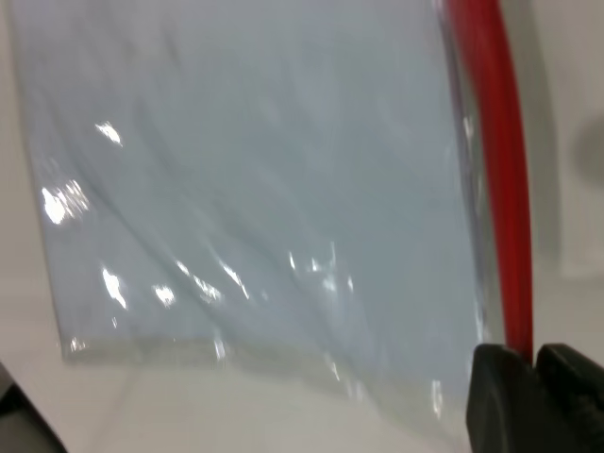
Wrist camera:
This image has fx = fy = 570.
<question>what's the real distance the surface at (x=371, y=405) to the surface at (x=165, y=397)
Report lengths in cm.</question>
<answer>9.6 centimeters</answer>
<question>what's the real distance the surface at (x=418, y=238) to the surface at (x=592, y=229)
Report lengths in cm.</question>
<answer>5.4 centimeters</answer>
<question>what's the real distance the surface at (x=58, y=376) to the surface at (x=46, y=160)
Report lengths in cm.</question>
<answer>10.5 centimeters</answer>
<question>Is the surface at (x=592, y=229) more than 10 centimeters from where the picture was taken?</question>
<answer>yes</answer>
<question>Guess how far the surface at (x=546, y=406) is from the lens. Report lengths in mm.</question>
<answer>101 millimeters</answer>
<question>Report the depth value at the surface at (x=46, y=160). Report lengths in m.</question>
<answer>0.270 meters</answer>
